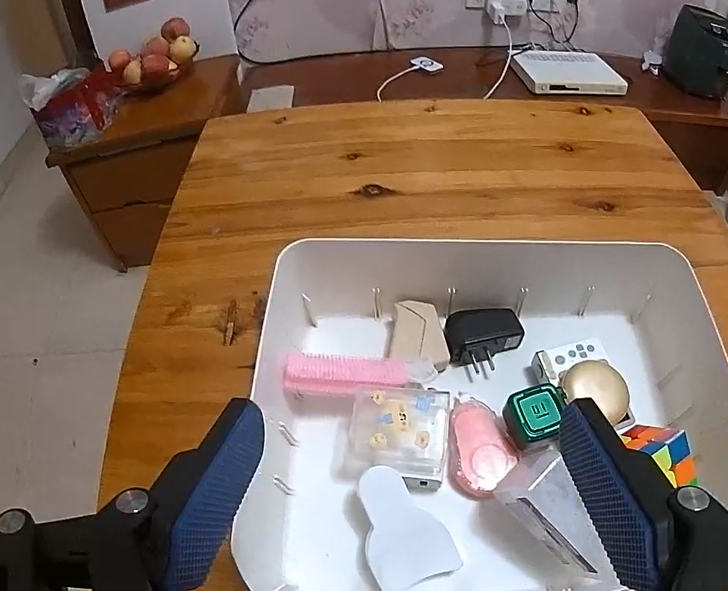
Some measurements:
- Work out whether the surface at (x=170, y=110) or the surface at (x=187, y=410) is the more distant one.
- the surface at (x=170, y=110)
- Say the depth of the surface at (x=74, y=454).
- 97.4 cm
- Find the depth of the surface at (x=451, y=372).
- 34.9 cm
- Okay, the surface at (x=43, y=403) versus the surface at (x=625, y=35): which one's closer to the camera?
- the surface at (x=43, y=403)
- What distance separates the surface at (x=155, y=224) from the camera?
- 120.0 cm
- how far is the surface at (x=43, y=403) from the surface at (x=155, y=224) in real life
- 61.3 cm
